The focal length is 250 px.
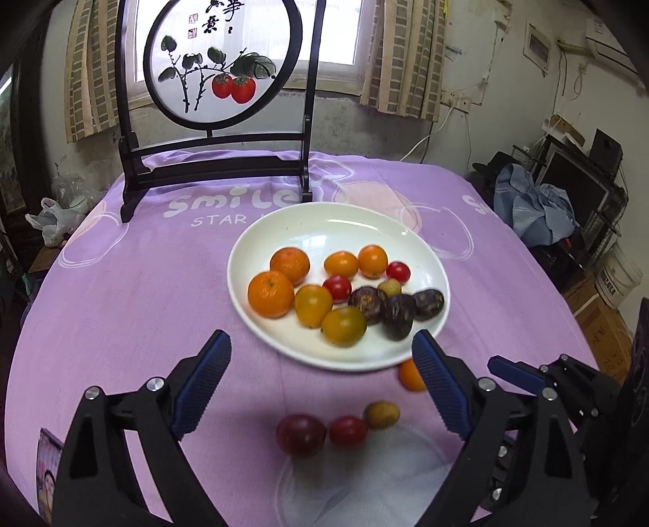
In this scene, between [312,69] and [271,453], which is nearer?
[271,453]

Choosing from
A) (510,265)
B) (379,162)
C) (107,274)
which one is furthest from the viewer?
(379,162)

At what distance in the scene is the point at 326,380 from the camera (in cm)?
21.4

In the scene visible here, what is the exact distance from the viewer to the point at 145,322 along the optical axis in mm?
225

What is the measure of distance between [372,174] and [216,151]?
37.3cm

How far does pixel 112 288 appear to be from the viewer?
0.801 feet

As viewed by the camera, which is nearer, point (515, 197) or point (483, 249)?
point (483, 249)

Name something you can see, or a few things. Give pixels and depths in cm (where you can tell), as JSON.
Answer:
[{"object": "red tomato", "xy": [348, 432], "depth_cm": 16.1}, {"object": "small yellow fruit", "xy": [381, 414], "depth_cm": 17.5}, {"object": "dark red fruit", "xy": [301, 435], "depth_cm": 15.2}, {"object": "white plate", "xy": [284, 337]}, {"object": "blue cloth", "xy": [536, 207]}]

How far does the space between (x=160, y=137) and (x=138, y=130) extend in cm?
12.3

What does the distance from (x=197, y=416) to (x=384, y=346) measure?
197mm

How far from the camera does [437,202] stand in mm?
458

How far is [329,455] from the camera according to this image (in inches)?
6.47

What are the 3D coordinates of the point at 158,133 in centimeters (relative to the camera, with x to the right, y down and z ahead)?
(-70.7, -58.2, 80.5)

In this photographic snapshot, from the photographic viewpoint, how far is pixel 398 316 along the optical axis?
8.84 inches

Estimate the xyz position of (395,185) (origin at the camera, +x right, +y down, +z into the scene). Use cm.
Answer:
(15.5, -16.9, 48.1)

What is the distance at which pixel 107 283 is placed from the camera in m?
0.246

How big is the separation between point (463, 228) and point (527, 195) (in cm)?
80.0

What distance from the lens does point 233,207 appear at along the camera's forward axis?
37.9cm
